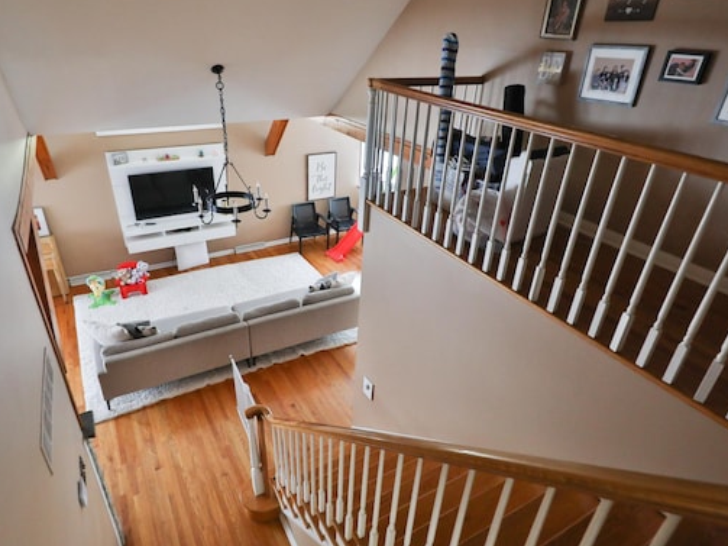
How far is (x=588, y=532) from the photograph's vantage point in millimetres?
906

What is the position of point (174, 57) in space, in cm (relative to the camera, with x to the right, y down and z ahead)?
(-175, -198, 407)

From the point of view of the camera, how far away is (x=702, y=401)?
5.52ft

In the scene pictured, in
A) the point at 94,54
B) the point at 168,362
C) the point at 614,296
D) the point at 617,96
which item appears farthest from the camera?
the point at 168,362

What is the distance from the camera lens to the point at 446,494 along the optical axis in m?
2.51

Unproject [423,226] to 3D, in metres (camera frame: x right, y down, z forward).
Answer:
(0.37, -0.29, 2.88)

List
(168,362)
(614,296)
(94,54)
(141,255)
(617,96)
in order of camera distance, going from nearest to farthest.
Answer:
1. (614,296)
2. (617,96)
3. (94,54)
4. (168,362)
5. (141,255)

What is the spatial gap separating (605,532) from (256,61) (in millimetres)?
4589

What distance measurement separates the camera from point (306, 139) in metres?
8.29

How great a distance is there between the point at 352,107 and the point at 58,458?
468 centimetres

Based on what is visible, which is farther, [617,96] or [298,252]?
[298,252]

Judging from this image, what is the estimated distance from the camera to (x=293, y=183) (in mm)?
8491

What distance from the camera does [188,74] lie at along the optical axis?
4393mm

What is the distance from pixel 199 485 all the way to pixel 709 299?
409cm

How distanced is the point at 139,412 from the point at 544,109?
4906mm

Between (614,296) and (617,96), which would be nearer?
(614,296)

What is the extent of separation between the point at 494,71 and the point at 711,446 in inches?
116

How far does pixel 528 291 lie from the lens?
2.30 m

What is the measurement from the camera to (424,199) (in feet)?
11.0

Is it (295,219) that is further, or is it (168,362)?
(295,219)

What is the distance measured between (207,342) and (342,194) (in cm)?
491

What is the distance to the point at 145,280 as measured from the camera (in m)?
7.01

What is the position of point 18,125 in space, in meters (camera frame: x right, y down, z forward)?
(-3.14, -1.34, 3.94)
